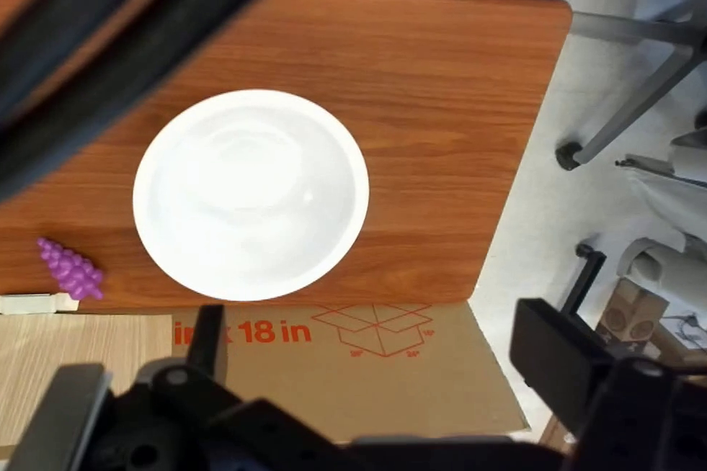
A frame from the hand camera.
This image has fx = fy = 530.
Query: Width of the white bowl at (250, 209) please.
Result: 20.6 cm.
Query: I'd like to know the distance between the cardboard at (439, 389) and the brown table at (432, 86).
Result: 31.3 cm.
